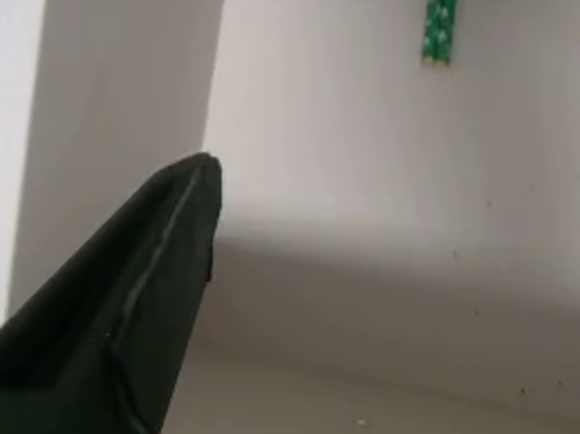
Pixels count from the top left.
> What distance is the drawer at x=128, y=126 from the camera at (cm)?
Somewhere near 33.2 cm.
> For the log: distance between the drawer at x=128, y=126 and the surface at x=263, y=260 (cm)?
Best guess: 10.8 cm.
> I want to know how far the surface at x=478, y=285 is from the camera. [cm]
Around 36.8 cm.
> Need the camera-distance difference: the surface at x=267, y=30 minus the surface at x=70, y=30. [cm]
The surface at x=267, y=30 is farther by 11.0 cm.
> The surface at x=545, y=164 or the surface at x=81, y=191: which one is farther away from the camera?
The surface at x=545, y=164 is farther.
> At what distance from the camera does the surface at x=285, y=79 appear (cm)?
38.9 cm or so.
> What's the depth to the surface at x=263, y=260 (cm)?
Estimated at 40.2 cm.
